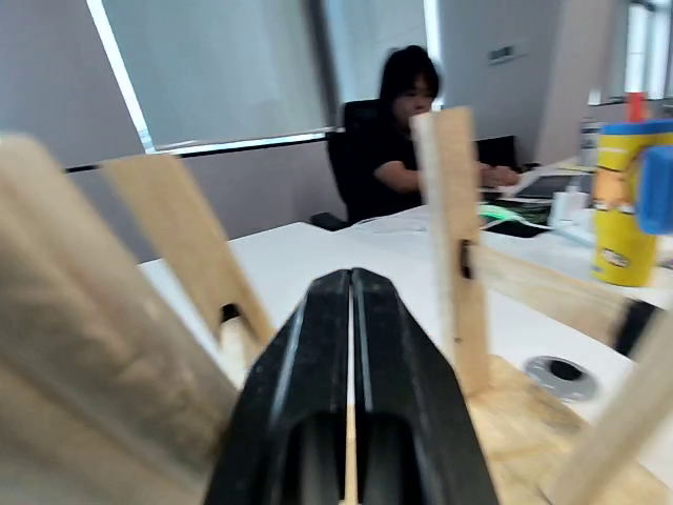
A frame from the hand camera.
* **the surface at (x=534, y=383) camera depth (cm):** 27.5
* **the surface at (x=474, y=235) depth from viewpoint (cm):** 23.4
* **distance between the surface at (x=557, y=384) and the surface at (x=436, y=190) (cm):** 21.2
